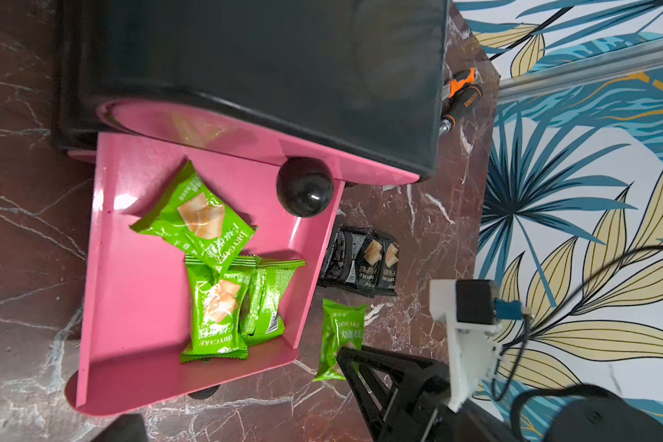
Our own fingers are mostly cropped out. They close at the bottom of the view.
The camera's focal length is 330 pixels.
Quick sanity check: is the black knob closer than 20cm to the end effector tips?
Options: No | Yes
Yes
